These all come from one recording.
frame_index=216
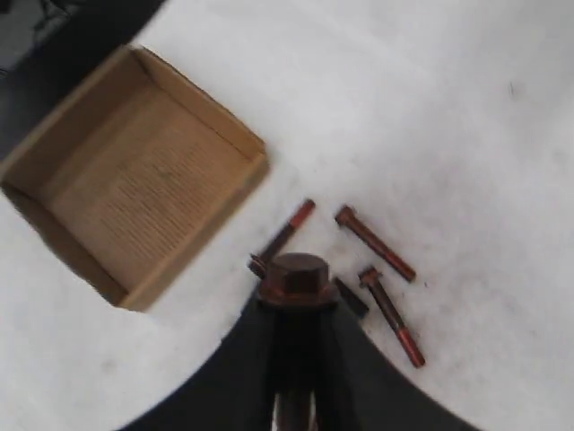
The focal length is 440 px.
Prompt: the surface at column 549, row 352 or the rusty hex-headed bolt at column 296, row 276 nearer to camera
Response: the rusty hex-headed bolt at column 296, row 276

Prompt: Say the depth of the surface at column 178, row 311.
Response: 37.4 centimetres

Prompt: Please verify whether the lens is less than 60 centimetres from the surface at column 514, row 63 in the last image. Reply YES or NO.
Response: YES

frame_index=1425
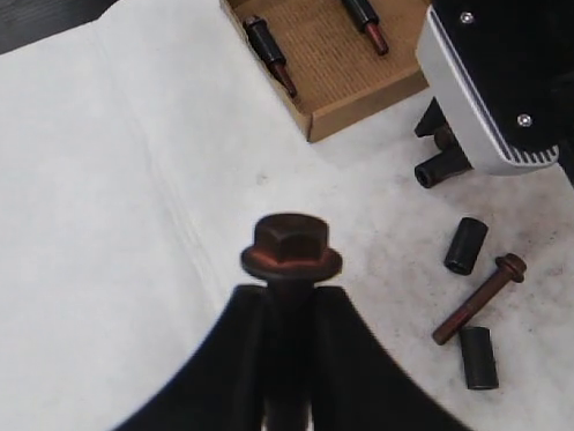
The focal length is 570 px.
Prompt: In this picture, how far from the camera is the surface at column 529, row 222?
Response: 39.2 centimetres

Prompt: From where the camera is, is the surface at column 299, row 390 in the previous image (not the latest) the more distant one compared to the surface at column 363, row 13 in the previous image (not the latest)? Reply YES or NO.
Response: NO

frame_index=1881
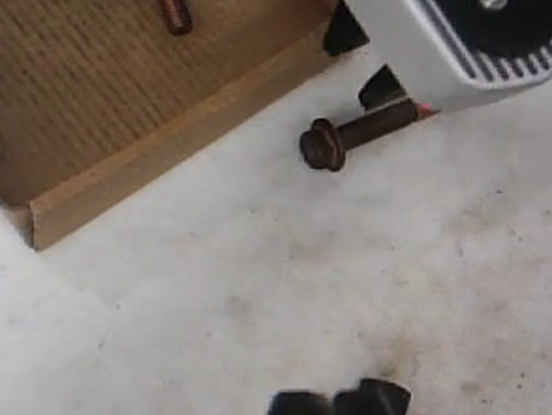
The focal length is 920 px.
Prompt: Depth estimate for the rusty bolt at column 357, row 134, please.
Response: 34.2 centimetres

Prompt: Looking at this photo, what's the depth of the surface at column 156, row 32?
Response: 35.3 centimetres

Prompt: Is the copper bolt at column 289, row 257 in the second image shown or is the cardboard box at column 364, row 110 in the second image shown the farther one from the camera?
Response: the cardboard box

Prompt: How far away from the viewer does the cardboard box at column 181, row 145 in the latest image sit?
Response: 31.5 centimetres

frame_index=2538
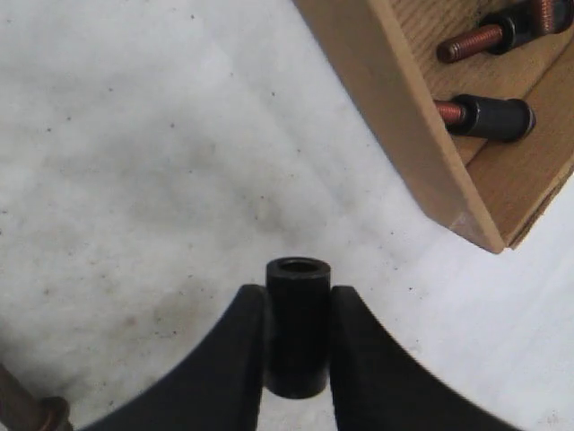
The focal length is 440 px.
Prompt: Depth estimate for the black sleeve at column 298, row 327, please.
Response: 10.7 centimetres

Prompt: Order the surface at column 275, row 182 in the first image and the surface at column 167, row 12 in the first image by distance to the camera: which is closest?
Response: the surface at column 275, row 182 in the first image

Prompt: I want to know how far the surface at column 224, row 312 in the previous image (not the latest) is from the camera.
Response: 32.0 centimetres

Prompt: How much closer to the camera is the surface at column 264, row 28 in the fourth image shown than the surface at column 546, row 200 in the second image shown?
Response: 25.4 centimetres

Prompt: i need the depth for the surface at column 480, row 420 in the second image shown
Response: 34.9 centimetres

